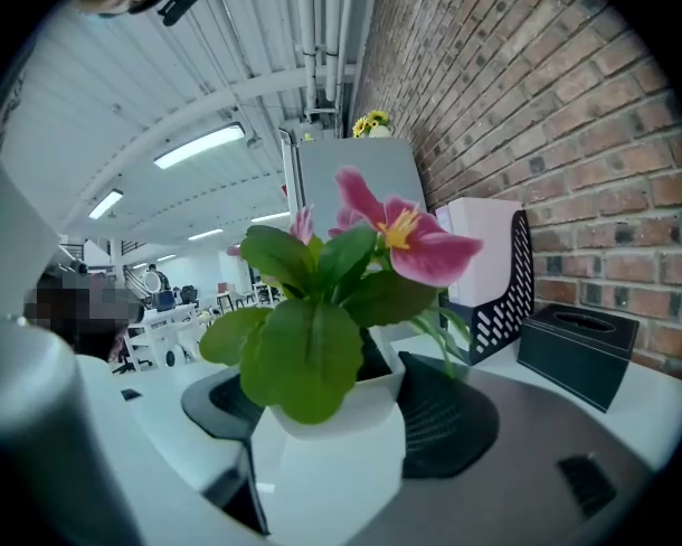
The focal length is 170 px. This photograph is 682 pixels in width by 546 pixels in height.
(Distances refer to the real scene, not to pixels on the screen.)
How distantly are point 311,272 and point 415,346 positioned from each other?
437 mm

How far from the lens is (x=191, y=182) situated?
2.305m

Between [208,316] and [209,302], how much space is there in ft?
0.996

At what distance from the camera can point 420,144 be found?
631 mm

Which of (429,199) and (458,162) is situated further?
(429,199)

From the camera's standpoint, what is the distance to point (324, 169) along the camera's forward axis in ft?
1.942

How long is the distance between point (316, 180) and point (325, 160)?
0.096m

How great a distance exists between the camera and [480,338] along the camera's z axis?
0.273 metres

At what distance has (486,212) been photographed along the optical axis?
265mm

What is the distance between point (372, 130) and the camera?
628mm

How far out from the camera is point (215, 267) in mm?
4331

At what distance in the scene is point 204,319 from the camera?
2476mm

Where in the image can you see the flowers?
(399,239)

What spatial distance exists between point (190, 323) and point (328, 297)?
2.650 metres

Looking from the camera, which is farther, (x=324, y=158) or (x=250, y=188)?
(x=250, y=188)

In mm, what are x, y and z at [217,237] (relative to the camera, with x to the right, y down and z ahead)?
(-3656, -1034, 4262)

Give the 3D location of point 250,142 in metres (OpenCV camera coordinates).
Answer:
(-1.045, -1.518, 1.520)

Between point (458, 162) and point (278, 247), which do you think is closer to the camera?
point (278, 247)
